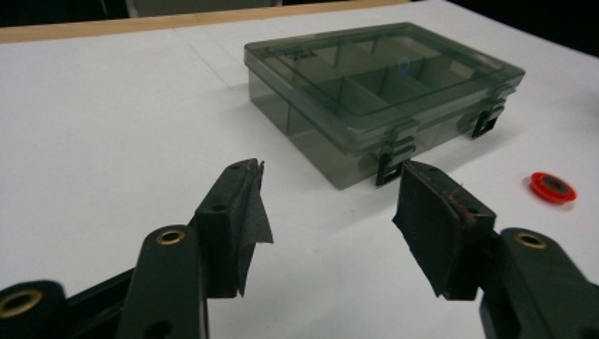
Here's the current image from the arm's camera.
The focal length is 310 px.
[request] So how far away from us is the spot at pixel [245, 68] in this picture?
[A] 31.2 cm
[B] 49.0 cm
[C] 77.0 cm
[reply] A
[request] So how far away from us is the spot at pixel [475, 208] in this picture?
[A] 7.1 cm
[B] 3.5 cm
[reply] A
[request] So how far away from us is the spot at pixel [353, 16] in this picture?
[A] 26.8 cm
[B] 48.6 cm
[reply] B
[request] So how far away from us is the spot at pixel [483, 44] in this picture?
[A] 18.9 cm
[B] 29.6 cm
[C] 46.5 cm
[reply] C
[request] So how far away from us is the spot at pixel [483, 129] in this picture?
[A] 26.2 cm
[B] 7.3 cm
[C] 13.8 cm
[D] 49.6 cm
[reply] A
[request] So how far away from us is the spot at pixel [67, 267] in this picture?
[A] 14.2 cm
[B] 6.6 cm
[reply] A
[request] Estimate how far the spot at pixel [475, 208] lies from the spot at pixel [353, 16] in the physical scene.
[A] 85.0 cm
[B] 48.8 cm
[C] 148.2 cm
[reply] B
